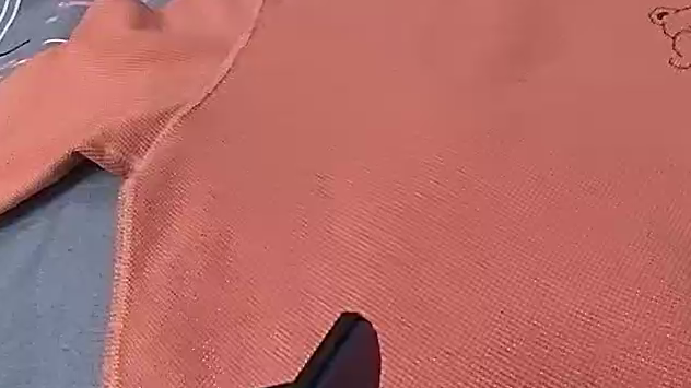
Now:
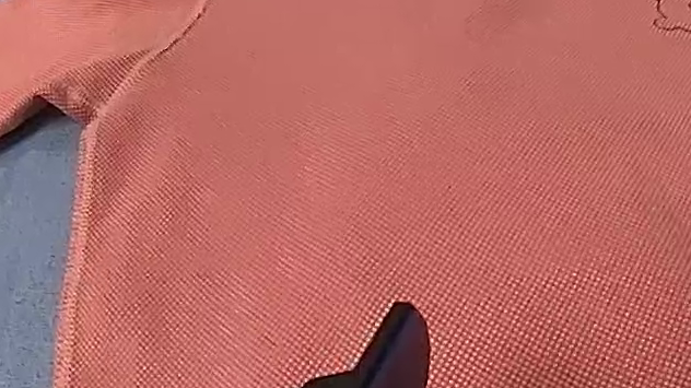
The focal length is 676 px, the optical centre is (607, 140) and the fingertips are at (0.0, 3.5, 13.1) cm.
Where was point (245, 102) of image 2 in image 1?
[276, 155]
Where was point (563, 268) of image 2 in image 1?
[582, 305]
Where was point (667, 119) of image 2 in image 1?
[683, 158]
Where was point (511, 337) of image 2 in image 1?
[530, 371]
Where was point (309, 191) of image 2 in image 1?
[338, 239]
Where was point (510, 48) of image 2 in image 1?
[530, 93]
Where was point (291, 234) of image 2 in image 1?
[323, 281]
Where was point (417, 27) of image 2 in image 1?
[439, 76]
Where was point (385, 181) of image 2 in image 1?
[412, 227]
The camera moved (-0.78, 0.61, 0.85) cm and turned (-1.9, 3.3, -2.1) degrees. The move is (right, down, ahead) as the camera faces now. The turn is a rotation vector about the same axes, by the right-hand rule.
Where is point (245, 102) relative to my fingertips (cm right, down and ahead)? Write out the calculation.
Same point in image 1: (276, 155)
Lens distortion: too large to triangulate
Depth by eye: about 22.3 cm
Right of the camera: about -13.3 cm
Down from the camera: about -1.4 cm
Offset = (right, down, depth) - fingertips = (-13.3, -1.4, 22.3) - (0.0, 3.5, 13.1) = (-13.3, -4.9, 9.2) cm
Would closing now pinch that exact spot? no
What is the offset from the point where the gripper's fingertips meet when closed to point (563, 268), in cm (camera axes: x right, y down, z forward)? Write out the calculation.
Same point in image 1: (582, 305)
Lens distortion: small
Corrected for the turn = (582, 305) rotated by (1.9, -3.3, 2.1) degrees = (538, 280)
Parallax in x = 538 - 563 = -25 px
Pixels from centre = 538 - 607 = -69 px
Depth = (focal length * move right - pixels from centre * move ahead) / parallax = (676 * (-0.78) - (-69) * 0.85) / (-25) = (-527.28 - (-58.65)) / (-25) = -468.63 / (-25) = 18.7 cm
Right of the camera = (x - centre x) * depth / focal length = (563 - 607) * 18.7 / 676 = -1.2 cm
Down from the camera = (y - centre y) * depth / focal length = (268 - 140) * 18.7 / 676 = 3.5 cm
Offset = (right, down, depth) - fingertips = (-1.2, 3.5, 18.7) - (0.0, 3.5, 13.1) = (-1.2, 0.0, 5.6) cm
Would closing now pinch that exact spot? no
